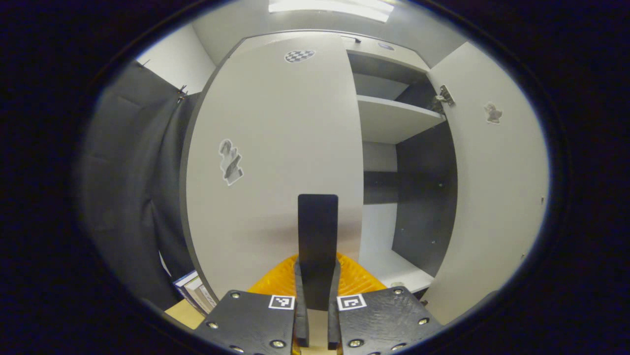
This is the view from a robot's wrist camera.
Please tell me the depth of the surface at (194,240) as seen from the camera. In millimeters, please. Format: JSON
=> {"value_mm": 187}
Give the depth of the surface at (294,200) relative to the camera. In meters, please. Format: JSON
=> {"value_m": 0.173}
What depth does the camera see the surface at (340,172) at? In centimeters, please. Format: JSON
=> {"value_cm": 16.9}
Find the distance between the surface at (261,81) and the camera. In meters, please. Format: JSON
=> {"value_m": 0.191}
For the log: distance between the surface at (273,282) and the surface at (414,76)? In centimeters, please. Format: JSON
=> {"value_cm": 54.9}
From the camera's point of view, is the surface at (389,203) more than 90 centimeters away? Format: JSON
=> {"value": false}
